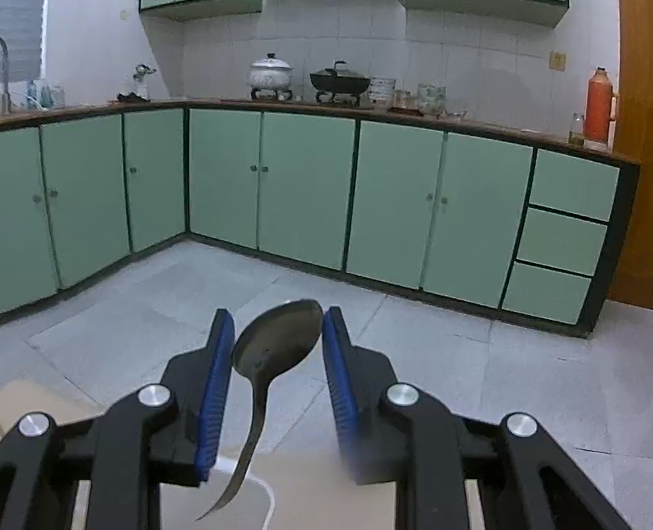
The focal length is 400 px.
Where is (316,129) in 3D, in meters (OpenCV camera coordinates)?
(-0.037, -0.583, 1.665)

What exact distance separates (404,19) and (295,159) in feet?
3.229

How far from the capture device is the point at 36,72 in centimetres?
145.0

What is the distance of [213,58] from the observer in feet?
7.546

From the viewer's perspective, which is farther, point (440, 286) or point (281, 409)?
point (440, 286)

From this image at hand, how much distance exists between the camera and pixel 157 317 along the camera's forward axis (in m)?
1.465

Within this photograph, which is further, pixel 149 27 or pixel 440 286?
pixel 149 27

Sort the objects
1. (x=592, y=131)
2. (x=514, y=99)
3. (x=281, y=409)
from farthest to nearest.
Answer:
(x=514, y=99), (x=592, y=131), (x=281, y=409)

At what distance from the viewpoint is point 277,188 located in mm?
1856

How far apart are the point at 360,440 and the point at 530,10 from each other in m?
1.914

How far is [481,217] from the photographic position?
1518 mm

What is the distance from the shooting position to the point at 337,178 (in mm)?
1715

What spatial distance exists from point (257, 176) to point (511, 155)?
45.58 inches

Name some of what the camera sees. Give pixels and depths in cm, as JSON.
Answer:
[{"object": "metal spoon", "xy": [277, 338], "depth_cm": 12.3}]

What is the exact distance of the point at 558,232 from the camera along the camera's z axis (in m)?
1.403

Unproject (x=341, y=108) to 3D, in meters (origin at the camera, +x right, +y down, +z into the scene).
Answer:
(0.075, -0.681, 1.659)

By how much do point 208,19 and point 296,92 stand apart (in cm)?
85.7

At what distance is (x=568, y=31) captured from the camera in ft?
4.860
